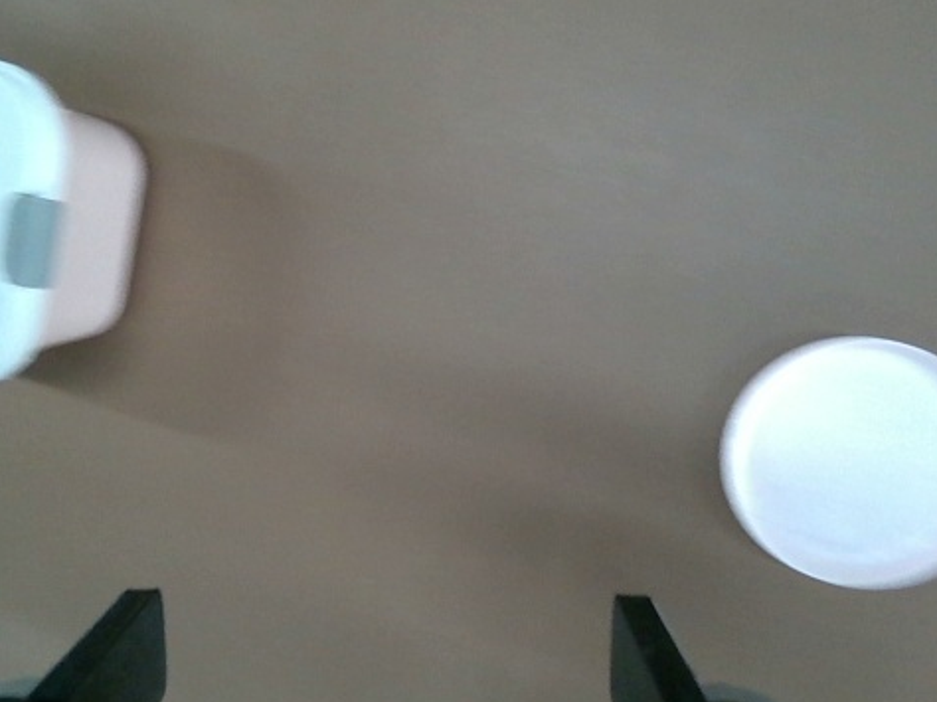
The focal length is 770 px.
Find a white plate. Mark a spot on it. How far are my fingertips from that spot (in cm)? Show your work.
Where the fingertips would meet: at (395, 614), depth ≈ 16.4 cm
White plate: at (864, 451), depth ≈ 56.1 cm
Ahead = object depth − fingertip depth = 56.1 − 16.4 = 39.7 cm
Right of the fingertips ≈ 32.0 cm
Down from the fingertips ≈ 2.6 cm
Total distance = √(ahead² + right² + down²) = √(39.7² + 32.0² + 2.6²) = 51.1 cm
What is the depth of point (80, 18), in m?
0.696
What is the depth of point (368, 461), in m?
0.666
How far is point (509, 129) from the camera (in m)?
0.611
